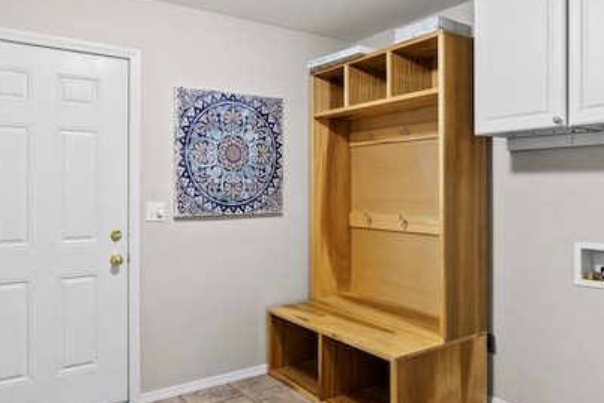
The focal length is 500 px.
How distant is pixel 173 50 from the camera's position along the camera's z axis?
3.00 meters

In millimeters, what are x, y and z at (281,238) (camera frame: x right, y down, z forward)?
(-155, 266, 3521)

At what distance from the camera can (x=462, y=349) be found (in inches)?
109

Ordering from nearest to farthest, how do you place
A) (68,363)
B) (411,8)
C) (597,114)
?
(597,114) < (68,363) < (411,8)

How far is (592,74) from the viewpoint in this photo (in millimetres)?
2228

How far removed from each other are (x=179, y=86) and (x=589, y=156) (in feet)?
7.44

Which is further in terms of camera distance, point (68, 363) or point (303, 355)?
point (303, 355)

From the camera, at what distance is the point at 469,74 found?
2.80 m

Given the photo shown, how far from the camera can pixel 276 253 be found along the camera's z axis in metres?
3.50

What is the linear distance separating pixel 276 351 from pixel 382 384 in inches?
29.1

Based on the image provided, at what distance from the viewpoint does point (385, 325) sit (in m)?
2.97

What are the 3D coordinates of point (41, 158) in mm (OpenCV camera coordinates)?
(-1373, -228, 2529)

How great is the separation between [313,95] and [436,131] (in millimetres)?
948

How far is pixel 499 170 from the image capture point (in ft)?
9.66

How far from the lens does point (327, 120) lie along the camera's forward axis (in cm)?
363

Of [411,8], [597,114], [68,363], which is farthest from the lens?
[411,8]

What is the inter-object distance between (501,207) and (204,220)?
1.77 meters

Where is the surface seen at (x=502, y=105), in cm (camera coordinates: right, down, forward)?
(98, -47, 255)

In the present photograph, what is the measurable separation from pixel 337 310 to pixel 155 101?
1764 mm

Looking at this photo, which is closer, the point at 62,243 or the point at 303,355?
the point at 62,243

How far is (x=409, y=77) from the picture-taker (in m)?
3.08

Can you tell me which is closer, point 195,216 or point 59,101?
point 59,101

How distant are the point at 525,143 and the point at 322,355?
1647mm
